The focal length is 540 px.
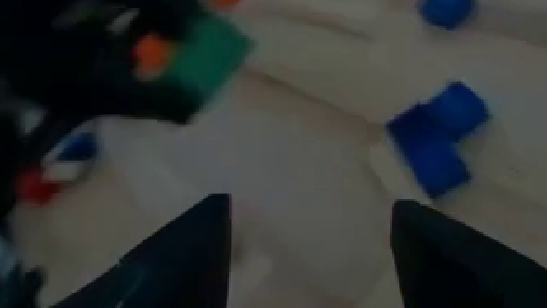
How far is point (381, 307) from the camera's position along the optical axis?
0.357m

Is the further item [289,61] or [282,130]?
[289,61]

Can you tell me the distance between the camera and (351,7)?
1.795 feet

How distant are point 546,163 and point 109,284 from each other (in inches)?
13.48

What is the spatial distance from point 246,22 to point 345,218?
0.325 m

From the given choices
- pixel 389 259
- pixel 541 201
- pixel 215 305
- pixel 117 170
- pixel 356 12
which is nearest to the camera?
pixel 215 305

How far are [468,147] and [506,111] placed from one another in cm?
3.8

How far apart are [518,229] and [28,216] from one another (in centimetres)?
57.5

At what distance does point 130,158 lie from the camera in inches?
24.29

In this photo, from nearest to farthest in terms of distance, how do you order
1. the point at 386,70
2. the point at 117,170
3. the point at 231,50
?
1. the point at 231,50
2. the point at 386,70
3. the point at 117,170

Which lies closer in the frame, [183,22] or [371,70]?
[183,22]

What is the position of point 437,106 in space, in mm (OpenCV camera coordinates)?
(121, -36, 394)

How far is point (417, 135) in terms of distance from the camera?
0.389 meters

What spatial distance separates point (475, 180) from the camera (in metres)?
0.369

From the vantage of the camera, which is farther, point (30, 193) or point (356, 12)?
point (30, 193)

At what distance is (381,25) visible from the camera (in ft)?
1.659

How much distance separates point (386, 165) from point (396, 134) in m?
0.029

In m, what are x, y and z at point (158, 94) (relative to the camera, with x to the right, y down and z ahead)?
(-0.048, -0.025, 0.223)

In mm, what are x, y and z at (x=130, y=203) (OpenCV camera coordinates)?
(-152, 52, 573)

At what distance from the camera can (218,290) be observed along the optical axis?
9.3 centimetres

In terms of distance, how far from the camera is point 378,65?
48.0 centimetres

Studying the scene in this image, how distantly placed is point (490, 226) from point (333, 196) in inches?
4.82

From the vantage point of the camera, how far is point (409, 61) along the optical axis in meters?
0.461
